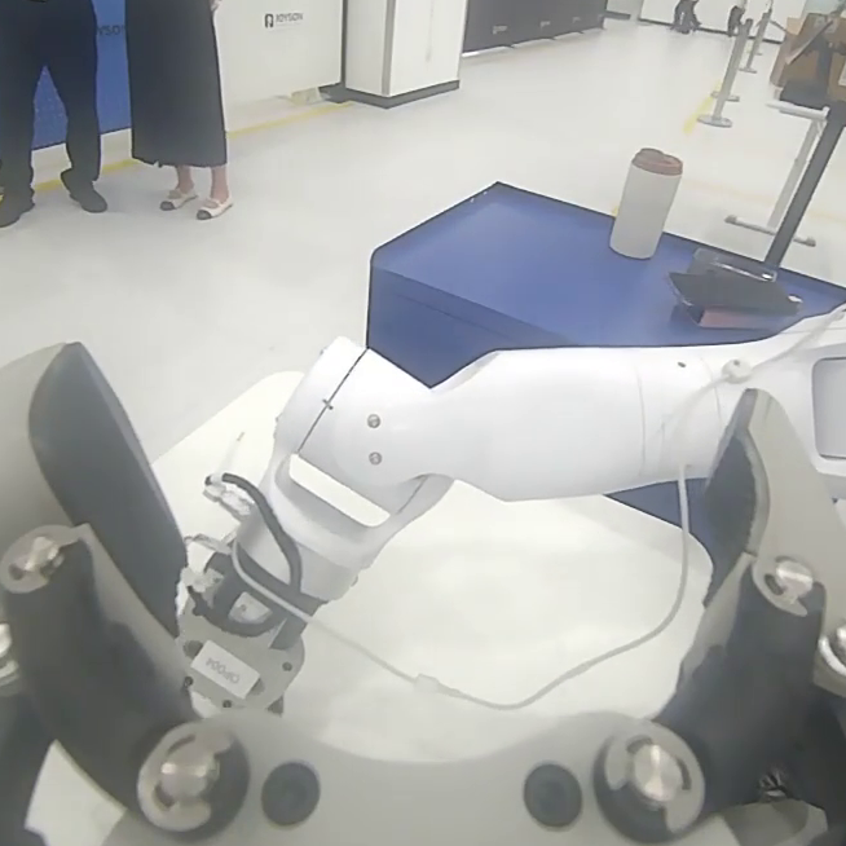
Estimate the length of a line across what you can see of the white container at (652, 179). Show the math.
Actual span ≈ 15.6 cm
Edges: (627, 255), (662, 153)
Span in the image = sqrt((662 - 627)^2 + (255 - 153)^2) = 108 px
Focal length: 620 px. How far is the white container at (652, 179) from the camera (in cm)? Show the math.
Depth = focal length * actual span / span in the image = 620 * 15.6 / 108 = 89.6 cm
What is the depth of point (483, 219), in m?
1.01
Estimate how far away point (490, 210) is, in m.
1.05
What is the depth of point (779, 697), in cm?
6.9
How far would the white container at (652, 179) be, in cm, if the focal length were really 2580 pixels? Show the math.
Depth = focal length * actual span / span in the image = 2580 * 15.6 / 108 = 372.7 cm
